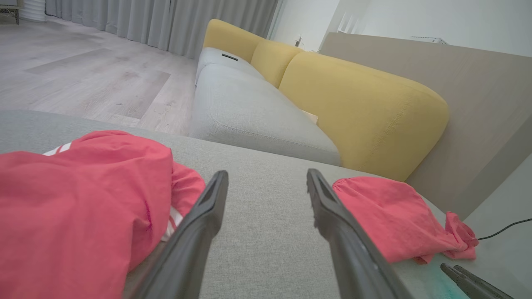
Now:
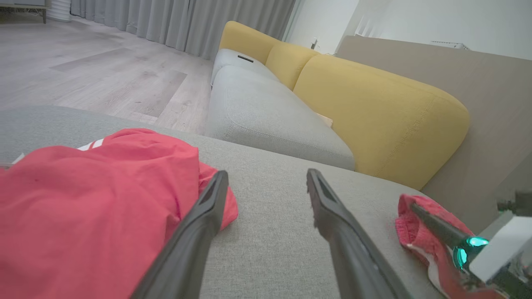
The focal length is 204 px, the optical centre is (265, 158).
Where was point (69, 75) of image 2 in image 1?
[45, 78]
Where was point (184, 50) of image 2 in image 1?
[167, 50]
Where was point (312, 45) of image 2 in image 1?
[296, 43]
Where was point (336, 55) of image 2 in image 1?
[319, 51]
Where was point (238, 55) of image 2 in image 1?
[222, 54]
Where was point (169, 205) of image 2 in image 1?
[137, 208]
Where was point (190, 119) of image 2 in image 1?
[174, 120]
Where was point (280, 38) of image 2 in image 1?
[264, 36]
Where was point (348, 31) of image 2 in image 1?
[331, 28]
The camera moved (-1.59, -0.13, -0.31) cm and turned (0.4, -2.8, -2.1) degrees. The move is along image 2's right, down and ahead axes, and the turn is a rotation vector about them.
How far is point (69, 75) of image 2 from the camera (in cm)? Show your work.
In image 1: (45, 78)
Lens distortion: too large to triangulate
Depth ~ 118.1 cm
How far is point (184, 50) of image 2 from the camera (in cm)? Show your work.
In image 1: (167, 50)
Lens distortion: small
Corrected for the turn = (167, 50) rotated by (-0.4, 2.8, 2.1) degrees = (183, 51)
Disparity in x = 183 - 184 = -1 px, too small to triangulate
Depth ~ 319.4 cm
